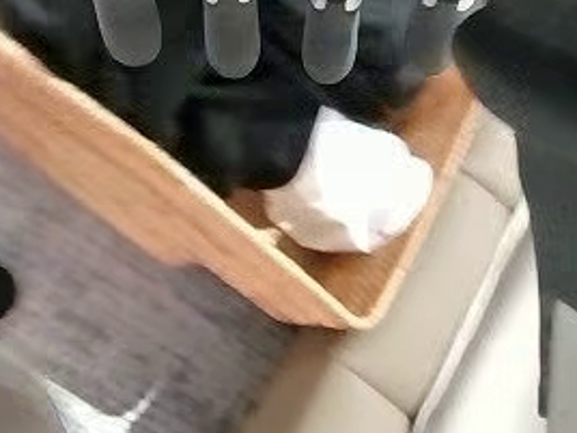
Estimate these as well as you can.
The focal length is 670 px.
Input: How much distance separates the camera from pixel column 420, row 380? (Unit: cm)
Output: Its depth is about 50.7 centimetres.
Input: So how far away from us is pixel column 85, row 190 in this picture? (Unit: cm)
Output: Maybe 57.0 centimetres.
Input: I'd like to know which is nearer the camera: pixel column 407, row 427 or pixel column 240, row 11.
Output: The closer one is pixel column 240, row 11.
